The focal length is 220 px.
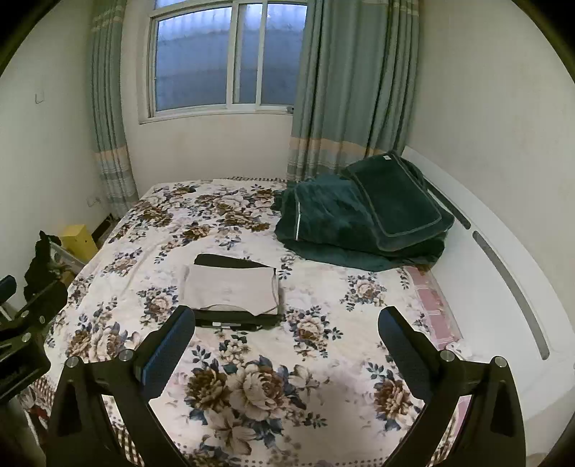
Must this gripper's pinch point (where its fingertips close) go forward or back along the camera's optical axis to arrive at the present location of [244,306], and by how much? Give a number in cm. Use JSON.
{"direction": "forward", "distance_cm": 47.4}

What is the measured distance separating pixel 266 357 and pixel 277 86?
170.1cm

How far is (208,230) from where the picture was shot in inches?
41.60

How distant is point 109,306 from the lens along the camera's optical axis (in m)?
0.64

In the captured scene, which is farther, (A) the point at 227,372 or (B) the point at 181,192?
(B) the point at 181,192

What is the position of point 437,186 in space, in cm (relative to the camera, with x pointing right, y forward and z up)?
(86.6, 101.3, 31.8)

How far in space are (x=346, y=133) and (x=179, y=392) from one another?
1723 mm

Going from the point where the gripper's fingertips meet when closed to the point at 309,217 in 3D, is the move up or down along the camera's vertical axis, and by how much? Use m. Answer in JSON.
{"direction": "up", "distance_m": 0.146}

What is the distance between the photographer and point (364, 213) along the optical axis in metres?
0.94

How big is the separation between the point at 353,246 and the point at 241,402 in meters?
0.73

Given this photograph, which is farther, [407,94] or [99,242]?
[99,242]

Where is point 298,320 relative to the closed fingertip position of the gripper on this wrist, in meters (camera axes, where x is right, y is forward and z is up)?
(0.042, 0.603, -0.233)

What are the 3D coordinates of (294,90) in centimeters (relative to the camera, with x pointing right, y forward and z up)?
(7.0, 138.1, 114.8)

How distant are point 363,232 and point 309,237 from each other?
233mm

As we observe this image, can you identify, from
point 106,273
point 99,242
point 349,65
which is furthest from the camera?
point 99,242

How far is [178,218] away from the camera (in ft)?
3.62

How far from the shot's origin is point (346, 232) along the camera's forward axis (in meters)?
0.92

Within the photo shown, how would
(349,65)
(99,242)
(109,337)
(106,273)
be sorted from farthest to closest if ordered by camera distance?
(99,242)
(349,65)
(106,273)
(109,337)

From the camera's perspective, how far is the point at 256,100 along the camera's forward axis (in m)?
1.42

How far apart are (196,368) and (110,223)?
2039 millimetres

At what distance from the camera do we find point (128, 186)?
1.62 meters

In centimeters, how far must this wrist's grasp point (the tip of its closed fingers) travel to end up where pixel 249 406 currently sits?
55.9

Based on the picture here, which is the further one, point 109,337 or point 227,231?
point 227,231

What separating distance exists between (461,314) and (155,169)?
237.6 centimetres

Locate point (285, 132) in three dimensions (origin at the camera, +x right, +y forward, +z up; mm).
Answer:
(2, 1491, 813)

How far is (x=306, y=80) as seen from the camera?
44.91 inches

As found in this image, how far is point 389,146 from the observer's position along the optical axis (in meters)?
1.40
